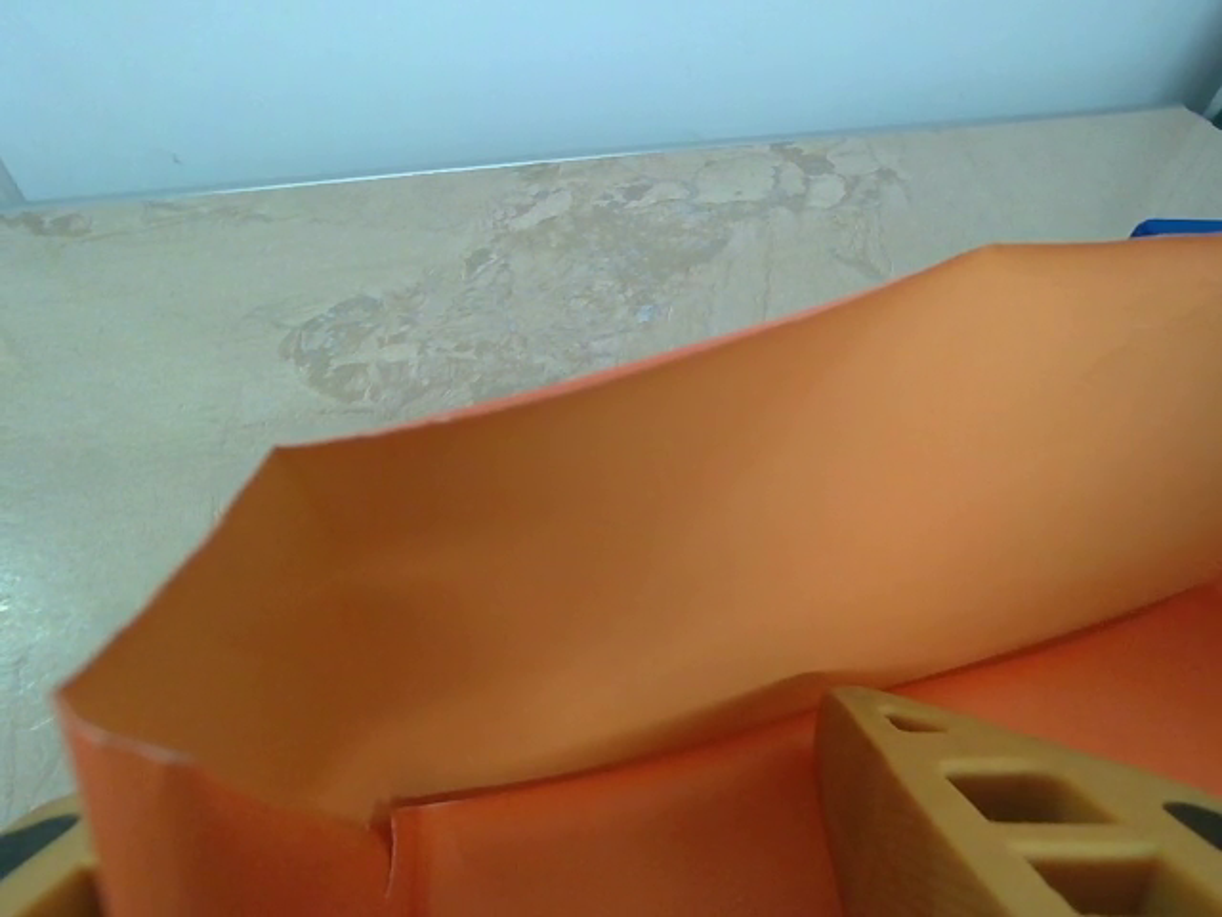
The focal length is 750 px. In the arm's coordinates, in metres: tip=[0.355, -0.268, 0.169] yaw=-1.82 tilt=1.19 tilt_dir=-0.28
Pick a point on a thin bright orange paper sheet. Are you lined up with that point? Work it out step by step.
Thin bright orange paper sheet: at (499, 660)
Going straight down, the gripper lands at: (609, 725)
Gap right in the picture ≈ -0.013 m
Gap up in the picture ≈ -0.003 m
Picture right, in the arm's axes = (cos(yaw), sin(yaw)) = (cos(-1.82), sin(-1.82)) = (-0.247, -0.969)
Picture up, in the arm's axes = (-sin(yaw), cos(yaw)) = (0.969, -0.247)
Move = gap right × picture right + gap up × picture up = -0.013 × (-0.247, -0.969) + (-0.003) × (0.969, -0.247) = (0.000, 0.013) m
New position = tip + move = (0.355, -0.268) + (0.000, 0.013) = (0.355, -0.255) m
Length of the move = √(0.000² + 0.013²) = 0.013 m
Lined up (within 0.02 m)? 0.013 < 0.02, so yes
